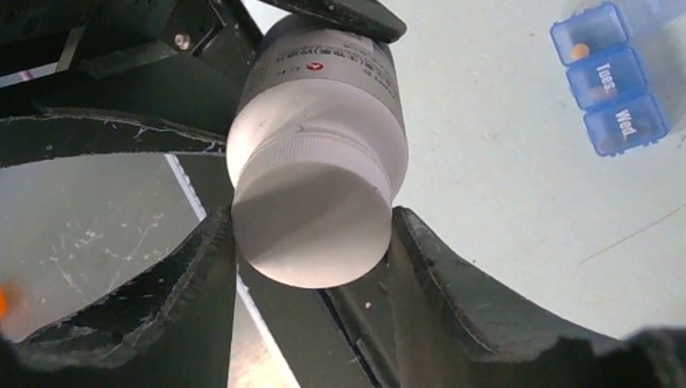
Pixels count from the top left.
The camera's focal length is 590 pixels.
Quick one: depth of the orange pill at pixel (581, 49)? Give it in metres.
0.345 metres
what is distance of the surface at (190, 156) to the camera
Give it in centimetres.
50.9 centimetres
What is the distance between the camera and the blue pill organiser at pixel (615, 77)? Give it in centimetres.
33.7 centimetres
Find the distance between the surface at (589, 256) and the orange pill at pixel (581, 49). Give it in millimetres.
125 millimetres
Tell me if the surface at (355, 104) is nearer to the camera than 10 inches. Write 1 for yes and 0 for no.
1
